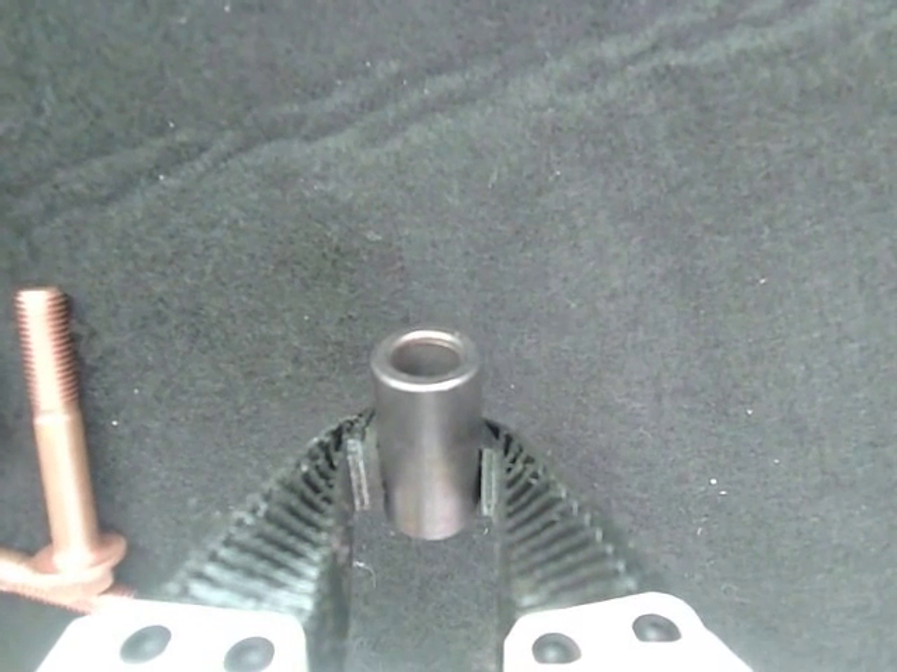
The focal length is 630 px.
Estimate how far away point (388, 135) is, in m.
0.135
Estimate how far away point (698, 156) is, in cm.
13.2
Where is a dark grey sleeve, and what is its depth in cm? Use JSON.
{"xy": [423, 406], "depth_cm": 10.4}
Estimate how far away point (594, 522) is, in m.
0.093
